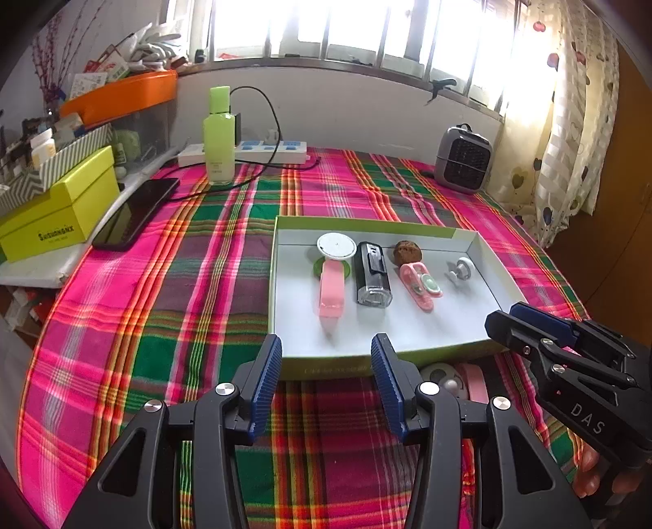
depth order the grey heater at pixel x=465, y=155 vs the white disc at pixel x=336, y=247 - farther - the grey heater
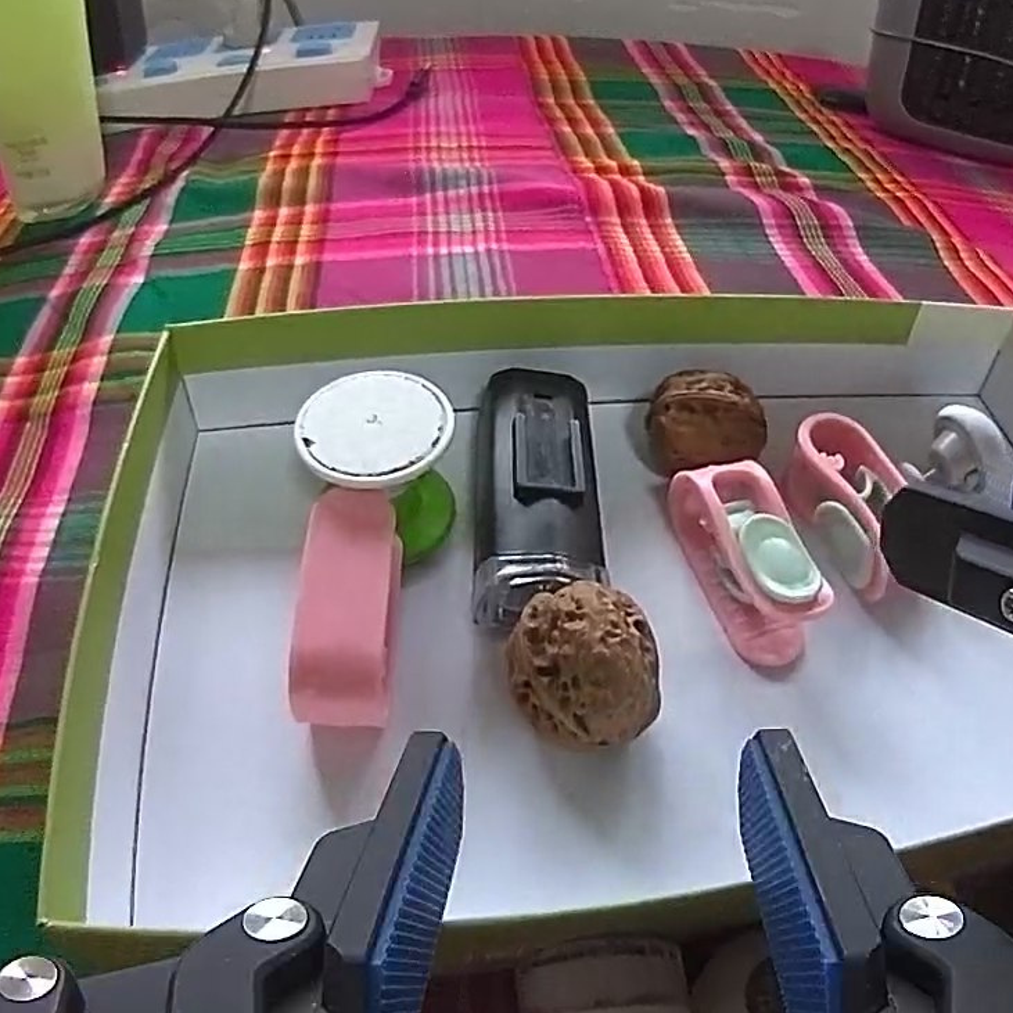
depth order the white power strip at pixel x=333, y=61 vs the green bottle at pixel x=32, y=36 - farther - the white power strip
